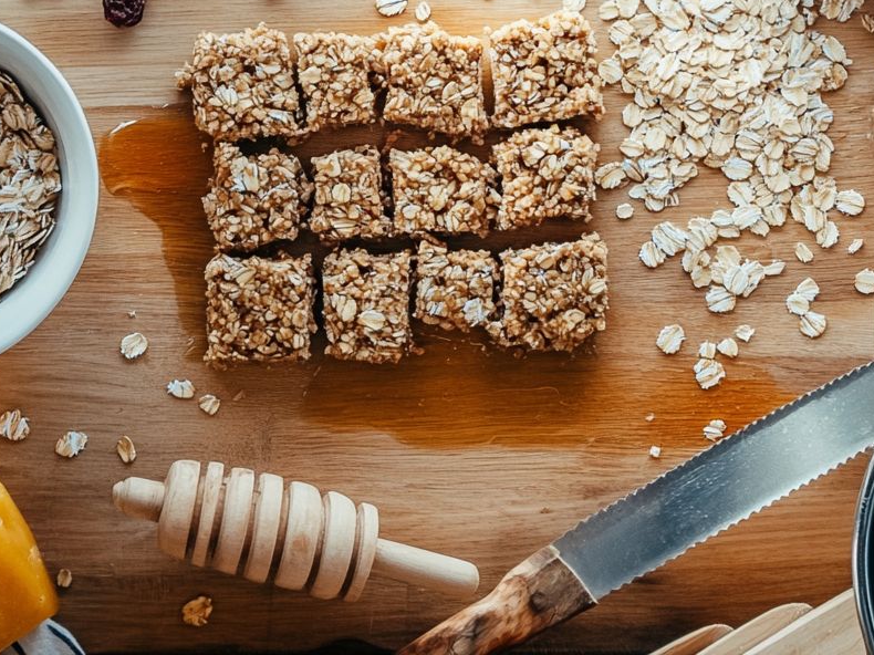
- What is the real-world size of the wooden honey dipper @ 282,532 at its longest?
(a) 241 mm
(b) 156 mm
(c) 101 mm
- b
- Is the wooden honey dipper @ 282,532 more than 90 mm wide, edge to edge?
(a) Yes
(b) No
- b
